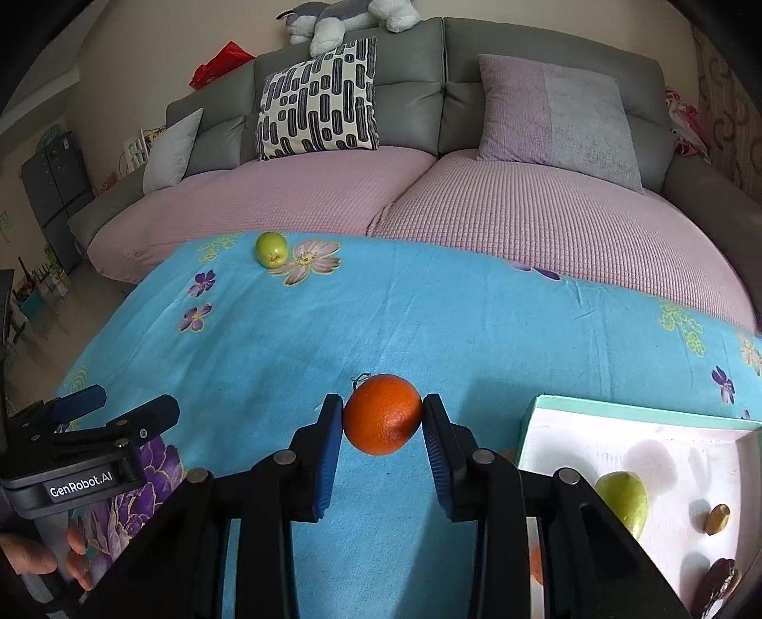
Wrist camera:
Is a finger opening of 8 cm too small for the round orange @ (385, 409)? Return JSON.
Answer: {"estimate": false}
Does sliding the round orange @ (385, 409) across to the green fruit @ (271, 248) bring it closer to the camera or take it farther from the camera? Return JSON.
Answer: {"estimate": "farther"}
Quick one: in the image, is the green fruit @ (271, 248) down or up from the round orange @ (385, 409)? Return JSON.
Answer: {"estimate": "up"}
